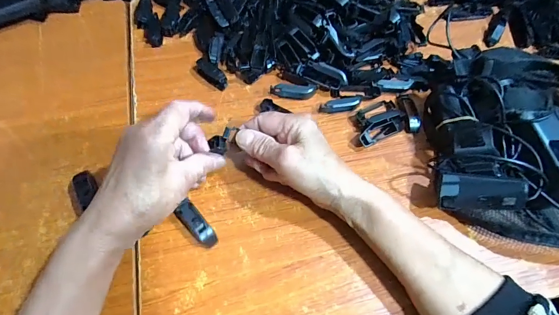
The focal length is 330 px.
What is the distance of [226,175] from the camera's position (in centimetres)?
35.6

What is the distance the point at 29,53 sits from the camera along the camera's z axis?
43.1cm

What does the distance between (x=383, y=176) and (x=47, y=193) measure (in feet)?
1.17

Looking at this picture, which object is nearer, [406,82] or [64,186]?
[64,186]

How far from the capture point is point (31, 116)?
0.38 m

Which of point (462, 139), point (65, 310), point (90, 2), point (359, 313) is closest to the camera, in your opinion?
point (65, 310)

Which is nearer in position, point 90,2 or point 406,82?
point 406,82

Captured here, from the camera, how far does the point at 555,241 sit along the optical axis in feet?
1.01

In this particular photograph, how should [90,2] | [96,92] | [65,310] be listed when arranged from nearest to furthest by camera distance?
[65,310], [96,92], [90,2]

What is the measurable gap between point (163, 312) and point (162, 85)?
26.3 centimetres

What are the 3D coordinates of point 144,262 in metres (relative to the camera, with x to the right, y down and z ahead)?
(-0.126, 0.098, 0.306)

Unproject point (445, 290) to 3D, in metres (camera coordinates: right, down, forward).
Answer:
(0.136, 0.109, 0.269)

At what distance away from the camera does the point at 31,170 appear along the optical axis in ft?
1.15

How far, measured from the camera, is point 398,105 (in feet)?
1.34

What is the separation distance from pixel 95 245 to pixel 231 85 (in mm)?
242

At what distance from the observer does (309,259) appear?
31.7 centimetres

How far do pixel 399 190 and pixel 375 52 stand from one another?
0.620ft

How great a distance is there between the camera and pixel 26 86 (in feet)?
1.33

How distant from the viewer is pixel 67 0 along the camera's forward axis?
441mm

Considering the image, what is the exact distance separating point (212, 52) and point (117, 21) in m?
0.16

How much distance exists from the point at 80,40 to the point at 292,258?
402 mm

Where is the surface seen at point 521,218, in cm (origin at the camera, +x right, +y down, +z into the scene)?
(26.0, 6.6, 35.1)

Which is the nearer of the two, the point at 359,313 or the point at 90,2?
the point at 359,313
